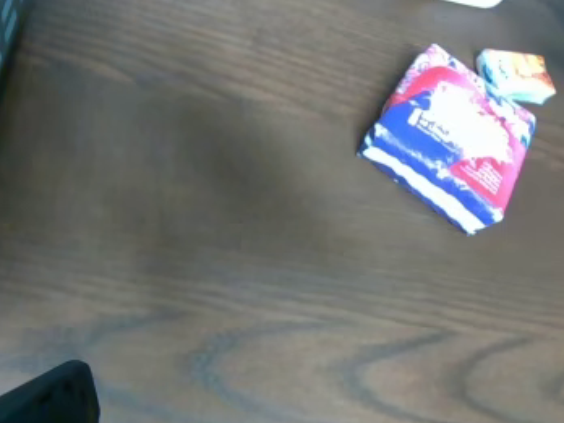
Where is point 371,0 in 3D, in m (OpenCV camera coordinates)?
(0.093, -0.218, 0.533)

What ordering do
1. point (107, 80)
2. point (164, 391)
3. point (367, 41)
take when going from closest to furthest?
point (164, 391) < point (107, 80) < point (367, 41)

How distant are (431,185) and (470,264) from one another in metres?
0.085

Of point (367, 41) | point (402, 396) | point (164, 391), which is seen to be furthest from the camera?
point (367, 41)

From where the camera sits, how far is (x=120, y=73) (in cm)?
43.9

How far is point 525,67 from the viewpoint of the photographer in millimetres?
523

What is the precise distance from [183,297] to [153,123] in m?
0.140

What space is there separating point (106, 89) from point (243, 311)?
0.205 m

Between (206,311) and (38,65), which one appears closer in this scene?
(206,311)

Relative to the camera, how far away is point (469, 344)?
0.433 m

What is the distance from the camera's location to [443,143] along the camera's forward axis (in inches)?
16.90

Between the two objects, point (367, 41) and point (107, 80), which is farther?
point (367, 41)

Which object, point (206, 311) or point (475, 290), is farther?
point (475, 290)

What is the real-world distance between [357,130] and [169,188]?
0.573 feet

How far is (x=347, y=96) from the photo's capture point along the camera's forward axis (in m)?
0.486

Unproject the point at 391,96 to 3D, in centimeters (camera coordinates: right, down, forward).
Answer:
(10.6, -11.1, 49.8)

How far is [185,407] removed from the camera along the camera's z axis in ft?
1.209

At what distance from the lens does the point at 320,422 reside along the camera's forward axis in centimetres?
38.5

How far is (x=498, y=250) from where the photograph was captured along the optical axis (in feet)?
1.546

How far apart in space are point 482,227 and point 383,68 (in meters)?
0.181

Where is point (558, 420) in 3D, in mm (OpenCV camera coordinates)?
(238, 181, 429)

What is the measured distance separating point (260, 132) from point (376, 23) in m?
0.183

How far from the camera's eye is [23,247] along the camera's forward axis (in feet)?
1.243
